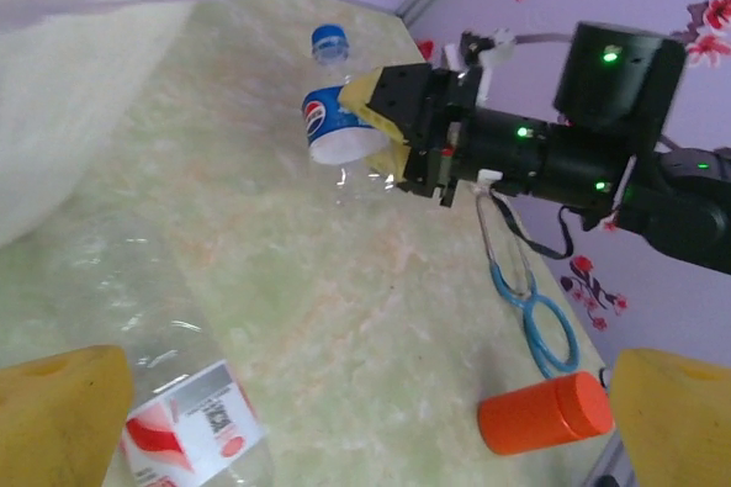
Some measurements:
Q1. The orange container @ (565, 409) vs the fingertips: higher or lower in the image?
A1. lower

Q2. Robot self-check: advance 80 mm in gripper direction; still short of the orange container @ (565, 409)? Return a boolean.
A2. true

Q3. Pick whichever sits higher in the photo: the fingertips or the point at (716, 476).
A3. the fingertips

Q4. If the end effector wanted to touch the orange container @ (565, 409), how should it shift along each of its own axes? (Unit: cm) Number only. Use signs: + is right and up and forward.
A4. (+16.3, -28.3, +19.6)

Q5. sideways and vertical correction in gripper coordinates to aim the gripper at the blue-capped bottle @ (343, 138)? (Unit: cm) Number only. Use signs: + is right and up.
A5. (-2.1, -6.7)

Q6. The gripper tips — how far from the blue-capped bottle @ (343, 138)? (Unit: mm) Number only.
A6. 267

